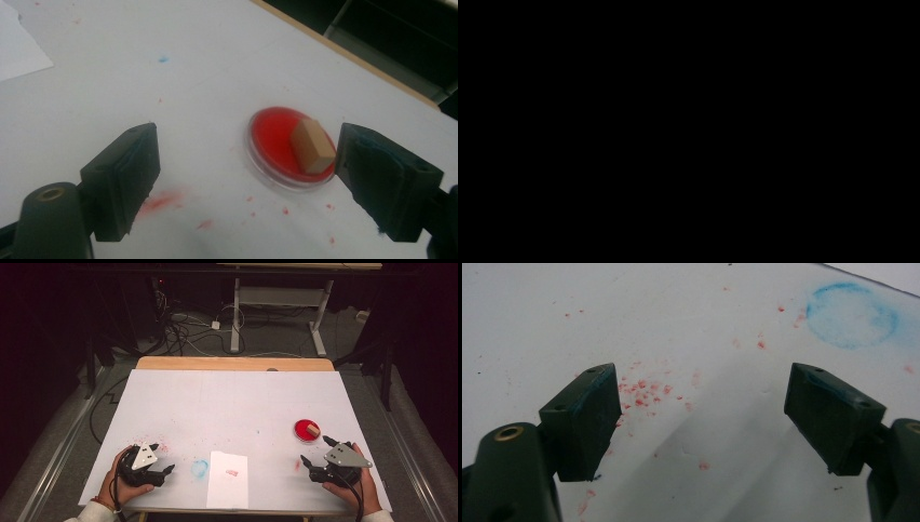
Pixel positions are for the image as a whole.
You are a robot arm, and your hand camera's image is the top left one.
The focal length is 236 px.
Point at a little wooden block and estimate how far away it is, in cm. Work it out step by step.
Location: (312, 146)
Opposite edges: (299, 121), (324, 170)
Size in the image = √((324 − 299)² + (170 − 121)²) = 55 px
Actual size ≈ 3.9 cm
Distance from the camera = focal length × actual size ÷ size in the image = 236 × 3.9 ÷ 55 = 16.7 cm
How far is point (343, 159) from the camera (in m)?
0.094
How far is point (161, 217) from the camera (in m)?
0.138
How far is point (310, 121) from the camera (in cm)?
17.6
